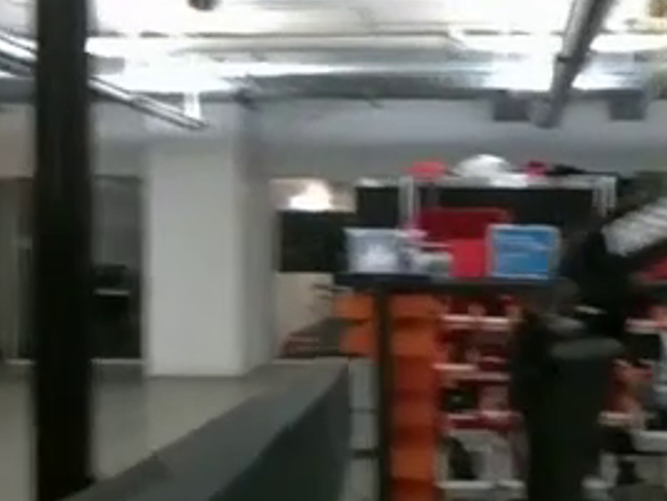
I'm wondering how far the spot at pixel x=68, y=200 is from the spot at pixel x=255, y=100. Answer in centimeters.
Roughly 534.5 centimeters
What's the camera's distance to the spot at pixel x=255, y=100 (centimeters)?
Roughly 591.8 centimeters
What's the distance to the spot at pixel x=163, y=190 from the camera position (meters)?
Roughly 6.068 meters
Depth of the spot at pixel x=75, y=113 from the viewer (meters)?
Roughly 0.681 meters
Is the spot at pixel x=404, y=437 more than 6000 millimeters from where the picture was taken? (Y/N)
N
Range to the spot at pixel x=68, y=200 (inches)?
Roughly 26.8 inches
